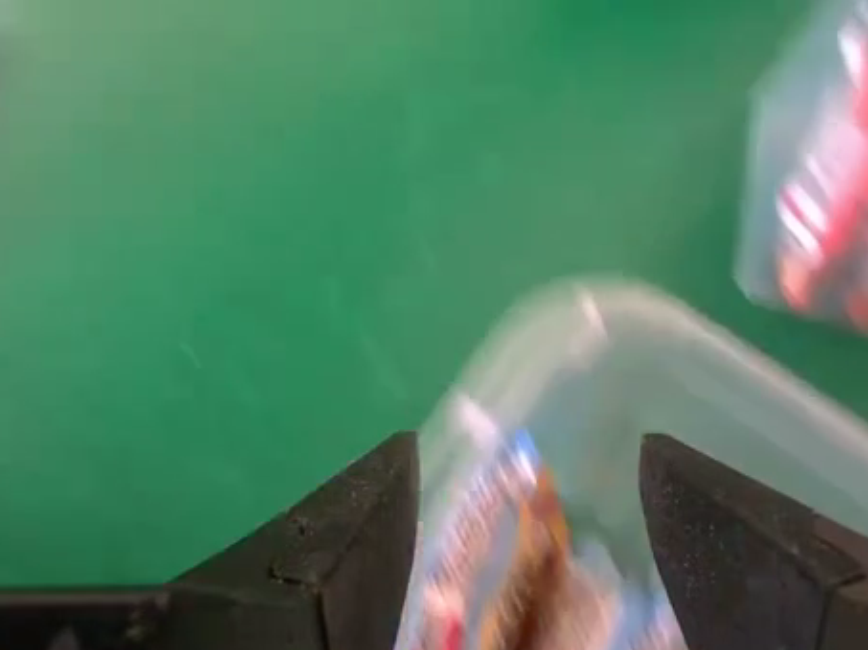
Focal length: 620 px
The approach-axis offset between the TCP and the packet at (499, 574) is 3.8 centimeters.
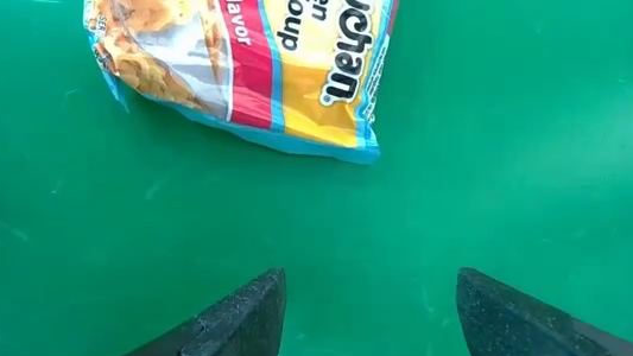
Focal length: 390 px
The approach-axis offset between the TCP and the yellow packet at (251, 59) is 5.5 centimeters.
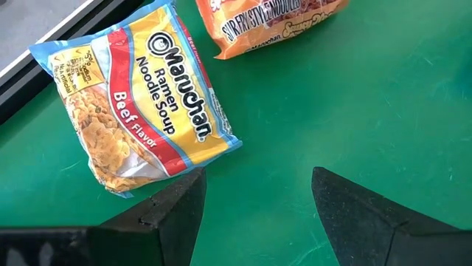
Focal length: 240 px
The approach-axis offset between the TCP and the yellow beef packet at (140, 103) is 8.5 centimeters.
